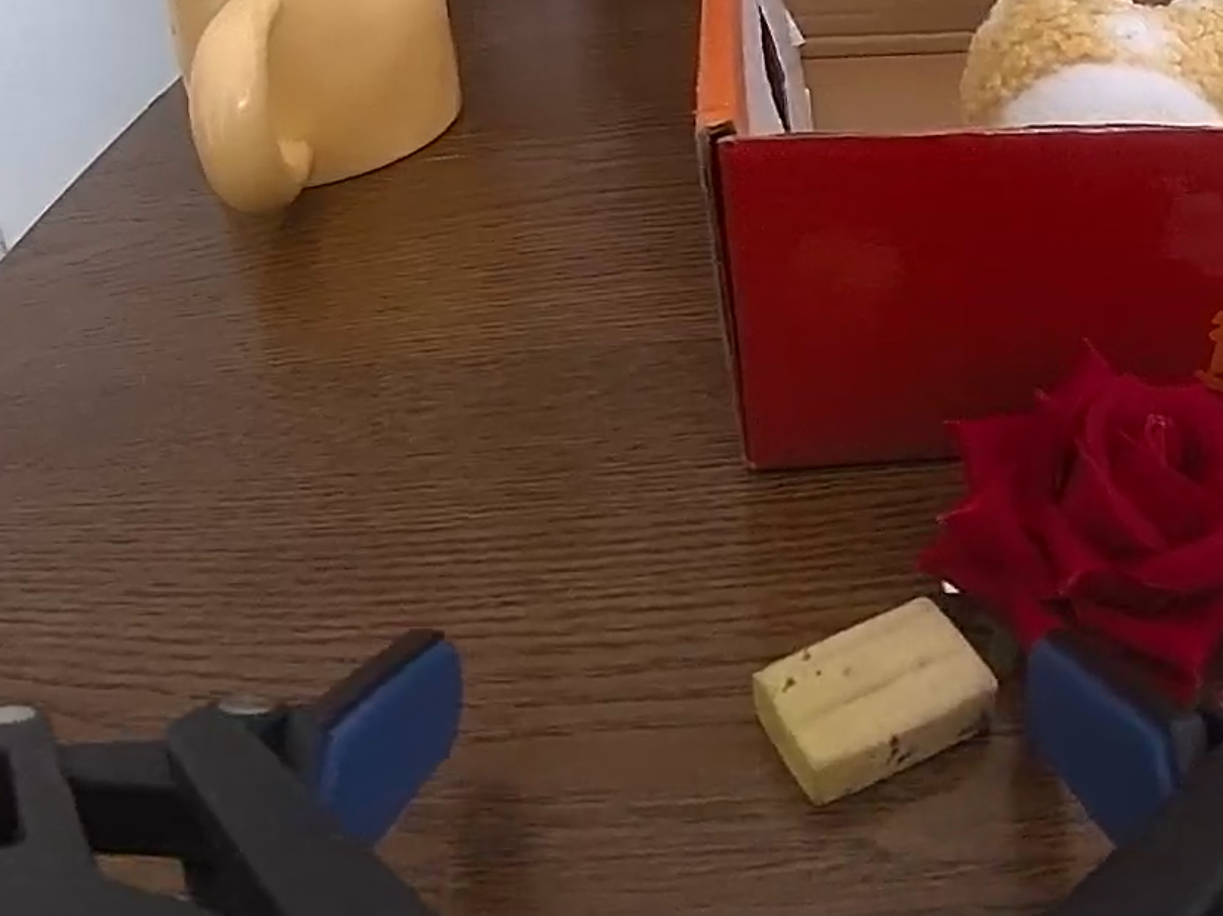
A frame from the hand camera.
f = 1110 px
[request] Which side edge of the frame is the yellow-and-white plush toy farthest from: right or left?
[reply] left
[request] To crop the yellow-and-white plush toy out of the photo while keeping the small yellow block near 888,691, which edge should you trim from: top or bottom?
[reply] top
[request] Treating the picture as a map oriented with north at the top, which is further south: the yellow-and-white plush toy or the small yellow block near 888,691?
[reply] the small yellow block
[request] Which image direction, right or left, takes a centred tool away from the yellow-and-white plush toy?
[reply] left
